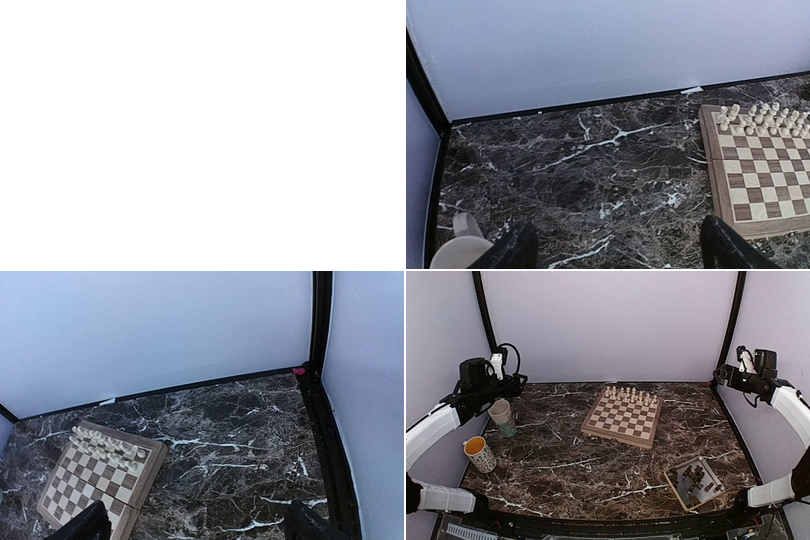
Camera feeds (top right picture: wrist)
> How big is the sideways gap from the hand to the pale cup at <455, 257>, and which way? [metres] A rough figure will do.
left: 0.17
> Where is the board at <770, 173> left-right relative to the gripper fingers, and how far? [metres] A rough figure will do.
right: 0.28
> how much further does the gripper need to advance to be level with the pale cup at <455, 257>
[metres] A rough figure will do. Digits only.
0.05
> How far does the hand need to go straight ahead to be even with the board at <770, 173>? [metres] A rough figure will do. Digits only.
0.25
